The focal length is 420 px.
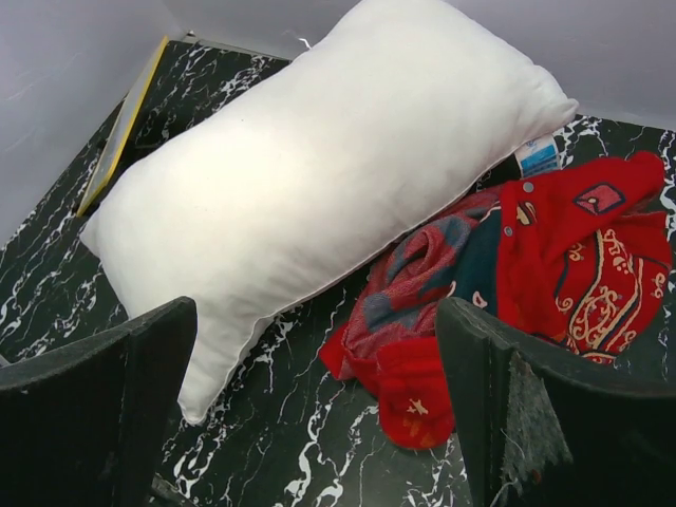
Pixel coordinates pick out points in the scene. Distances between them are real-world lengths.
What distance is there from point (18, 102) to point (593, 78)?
948 millimetres

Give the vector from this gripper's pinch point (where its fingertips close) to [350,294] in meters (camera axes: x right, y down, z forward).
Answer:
(0.024, 0.033, 0.420)

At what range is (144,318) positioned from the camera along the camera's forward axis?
4.53 inches

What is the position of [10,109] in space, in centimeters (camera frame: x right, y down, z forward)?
(-59.3, -26.7, 74.2)

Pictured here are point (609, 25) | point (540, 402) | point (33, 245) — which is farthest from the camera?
point (33, 245)

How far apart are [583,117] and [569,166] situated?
3.47 inches

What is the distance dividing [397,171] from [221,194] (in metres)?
0.190

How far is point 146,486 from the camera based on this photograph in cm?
10.8

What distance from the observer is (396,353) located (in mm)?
360

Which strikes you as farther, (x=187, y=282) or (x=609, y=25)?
(x=609, y=25)

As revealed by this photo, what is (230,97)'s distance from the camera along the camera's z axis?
0.803 meters

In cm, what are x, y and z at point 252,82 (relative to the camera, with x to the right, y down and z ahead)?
(-16.7, -34.0, 80.6)

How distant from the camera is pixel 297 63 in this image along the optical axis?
0.505 meters

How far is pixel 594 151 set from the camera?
57.0cm

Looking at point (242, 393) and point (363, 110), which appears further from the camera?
point (242, 393)

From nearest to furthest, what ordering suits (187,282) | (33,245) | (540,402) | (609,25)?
1. (540,402)
2. (187,282)
3. (609,25)
4. (33,245)

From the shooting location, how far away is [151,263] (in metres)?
0.445

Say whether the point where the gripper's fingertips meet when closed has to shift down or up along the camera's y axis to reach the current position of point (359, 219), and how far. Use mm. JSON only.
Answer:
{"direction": "up", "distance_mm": 58}

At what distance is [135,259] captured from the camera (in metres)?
0.456

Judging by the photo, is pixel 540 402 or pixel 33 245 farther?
pixel 33 245

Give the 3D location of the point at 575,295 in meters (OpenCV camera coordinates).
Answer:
(0.244, 0.039, 0.426)

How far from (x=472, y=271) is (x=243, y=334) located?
0.873ft

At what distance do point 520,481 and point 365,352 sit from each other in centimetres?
35.6

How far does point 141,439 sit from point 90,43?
0.953m

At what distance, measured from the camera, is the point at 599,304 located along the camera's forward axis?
433mm

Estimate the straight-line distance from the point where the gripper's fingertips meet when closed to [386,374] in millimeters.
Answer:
233

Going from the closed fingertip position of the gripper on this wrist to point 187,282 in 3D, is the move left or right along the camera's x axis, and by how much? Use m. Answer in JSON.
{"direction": "left", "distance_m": 0.150}
